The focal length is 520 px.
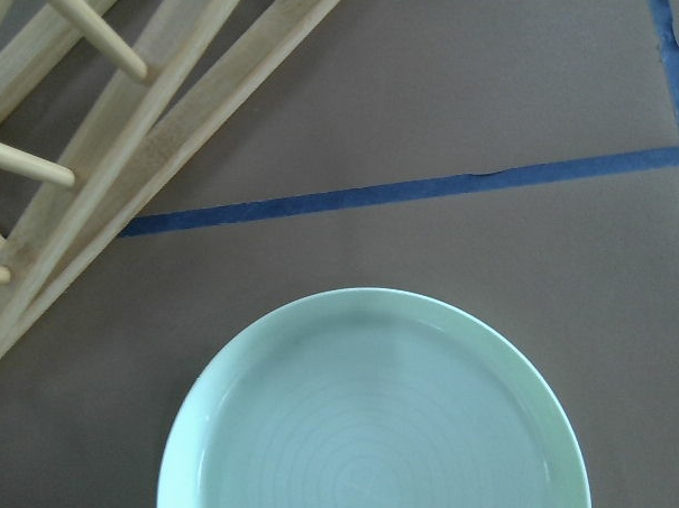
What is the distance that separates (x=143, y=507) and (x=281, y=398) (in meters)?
0.088

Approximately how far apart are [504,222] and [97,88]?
231mm

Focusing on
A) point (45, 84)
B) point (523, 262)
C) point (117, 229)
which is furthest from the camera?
point (45, 84)

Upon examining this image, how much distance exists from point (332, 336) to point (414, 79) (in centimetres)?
13.8

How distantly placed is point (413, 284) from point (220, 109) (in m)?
0.134

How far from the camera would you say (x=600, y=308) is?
24.2 centimetres

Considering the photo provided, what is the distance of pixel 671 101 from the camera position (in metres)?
0.252

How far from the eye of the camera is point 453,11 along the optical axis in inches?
10.70

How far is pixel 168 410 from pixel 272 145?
14.5 cm

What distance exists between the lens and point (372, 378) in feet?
0.800

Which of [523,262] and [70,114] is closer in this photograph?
[523,262]

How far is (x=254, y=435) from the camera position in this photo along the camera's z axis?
246mm

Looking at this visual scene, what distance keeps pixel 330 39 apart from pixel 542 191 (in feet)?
0.442

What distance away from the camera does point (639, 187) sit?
0.814 feet

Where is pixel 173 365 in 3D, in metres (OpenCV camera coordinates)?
(-0.084, 0.056, 0.262)

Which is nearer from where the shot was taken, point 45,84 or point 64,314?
point 64,314

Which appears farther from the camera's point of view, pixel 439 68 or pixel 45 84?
pixel 45 84

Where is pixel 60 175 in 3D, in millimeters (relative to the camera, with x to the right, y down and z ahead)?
(-117, -33, 218)

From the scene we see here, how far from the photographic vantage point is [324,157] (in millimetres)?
268

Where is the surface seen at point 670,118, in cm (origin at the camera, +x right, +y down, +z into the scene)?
(16.0, -6.6, 25.1)

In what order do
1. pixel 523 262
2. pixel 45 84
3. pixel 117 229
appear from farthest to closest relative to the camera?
pixel 45 84
pixel 117 229
pixel 523 262

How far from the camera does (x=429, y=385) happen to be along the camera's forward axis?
0.788 feet

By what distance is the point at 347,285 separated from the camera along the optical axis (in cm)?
25.7
